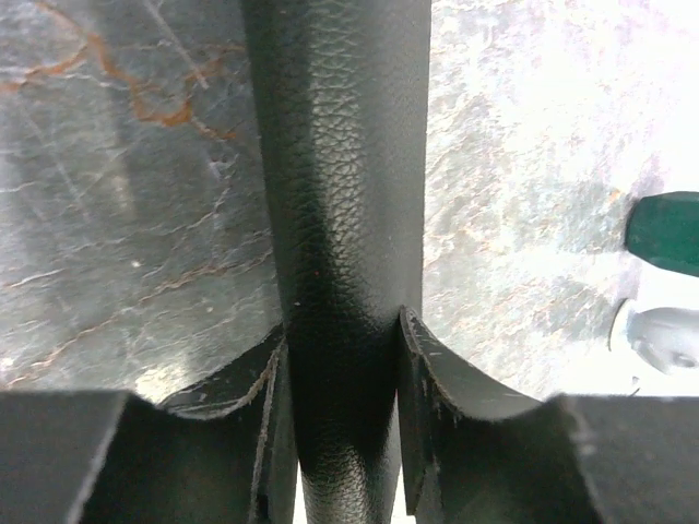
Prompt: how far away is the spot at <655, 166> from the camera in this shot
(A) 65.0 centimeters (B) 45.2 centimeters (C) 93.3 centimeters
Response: B

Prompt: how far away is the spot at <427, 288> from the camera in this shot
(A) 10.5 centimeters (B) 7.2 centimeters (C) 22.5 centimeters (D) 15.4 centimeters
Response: C

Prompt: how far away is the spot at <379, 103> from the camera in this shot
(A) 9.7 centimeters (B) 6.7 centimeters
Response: A

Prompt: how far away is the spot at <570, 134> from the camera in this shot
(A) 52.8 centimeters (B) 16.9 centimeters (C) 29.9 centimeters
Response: C

